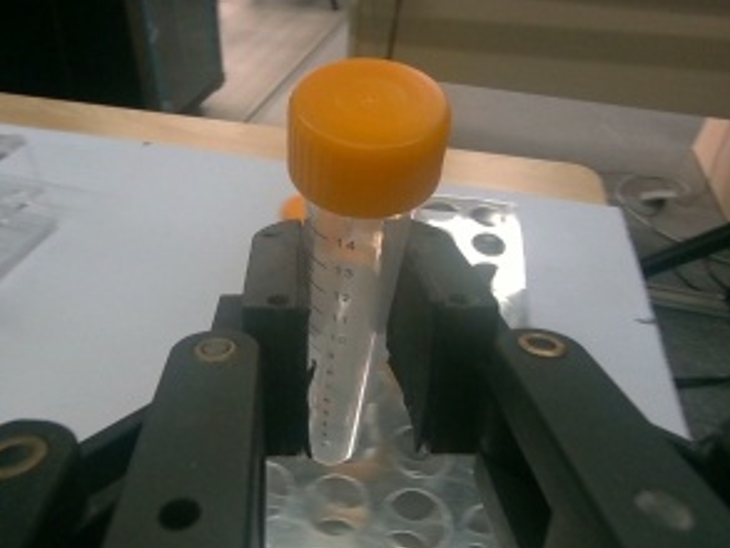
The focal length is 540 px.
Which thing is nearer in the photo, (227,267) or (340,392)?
(340,392)

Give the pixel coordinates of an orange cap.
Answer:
(367, 133)

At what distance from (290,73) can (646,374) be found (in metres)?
2.40

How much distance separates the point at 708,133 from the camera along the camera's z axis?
6.503 feet

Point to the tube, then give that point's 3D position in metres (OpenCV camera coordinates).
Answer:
(347, 310), at (-0.003, 0.006, 0.093)

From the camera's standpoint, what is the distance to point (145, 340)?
0.30 meters

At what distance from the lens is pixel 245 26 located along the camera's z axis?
293.6cm

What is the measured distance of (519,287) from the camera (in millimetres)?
241

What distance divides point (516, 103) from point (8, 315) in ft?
7.43

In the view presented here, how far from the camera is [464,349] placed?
8.1 cm

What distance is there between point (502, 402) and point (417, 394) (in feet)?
0.05

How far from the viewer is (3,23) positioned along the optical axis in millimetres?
1229

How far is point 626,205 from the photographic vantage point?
1.73 meters

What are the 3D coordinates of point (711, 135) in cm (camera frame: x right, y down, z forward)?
(117.0, -47.2, 196.3)

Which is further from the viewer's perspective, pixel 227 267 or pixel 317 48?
pixel 317 48

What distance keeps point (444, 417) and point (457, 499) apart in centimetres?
9.5

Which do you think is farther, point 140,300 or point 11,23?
point 11,23

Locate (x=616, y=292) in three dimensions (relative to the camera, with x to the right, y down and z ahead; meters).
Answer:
(0.158, 0.012, 0.361)

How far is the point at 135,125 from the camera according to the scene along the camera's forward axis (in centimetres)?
53.8

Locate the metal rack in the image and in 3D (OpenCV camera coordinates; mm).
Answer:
[477, 240], at (53, -16, 265)
